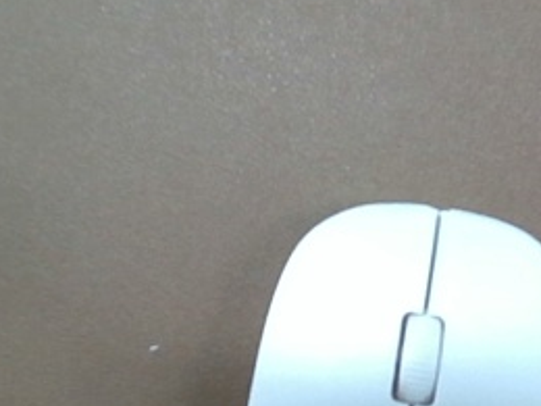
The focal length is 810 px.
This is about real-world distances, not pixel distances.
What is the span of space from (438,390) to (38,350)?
0.086m

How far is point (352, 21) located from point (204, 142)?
0.128 ft

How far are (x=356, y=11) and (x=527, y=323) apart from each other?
0.071 m

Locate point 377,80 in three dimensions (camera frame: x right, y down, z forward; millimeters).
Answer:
(22, -25, 163)

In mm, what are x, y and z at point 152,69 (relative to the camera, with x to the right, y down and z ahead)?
(-24, -27, 172)

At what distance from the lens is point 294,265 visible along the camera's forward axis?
0.495 feet

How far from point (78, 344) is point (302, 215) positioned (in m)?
0.055

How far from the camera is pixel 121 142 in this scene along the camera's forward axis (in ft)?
0.569

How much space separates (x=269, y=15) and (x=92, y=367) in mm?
82

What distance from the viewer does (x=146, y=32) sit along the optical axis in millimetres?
173

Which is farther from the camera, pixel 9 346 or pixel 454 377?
pixel 9 346

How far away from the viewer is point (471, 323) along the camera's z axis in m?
0.140

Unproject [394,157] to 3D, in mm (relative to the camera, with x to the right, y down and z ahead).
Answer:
(25, -9, 162)

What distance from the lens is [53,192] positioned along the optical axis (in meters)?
0.176

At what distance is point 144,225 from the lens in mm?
172

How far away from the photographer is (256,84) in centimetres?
16.8

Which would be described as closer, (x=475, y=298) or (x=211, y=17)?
(x=475, y=298)

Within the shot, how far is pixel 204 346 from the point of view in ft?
0.555

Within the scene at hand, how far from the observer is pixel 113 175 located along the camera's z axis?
0.570ft
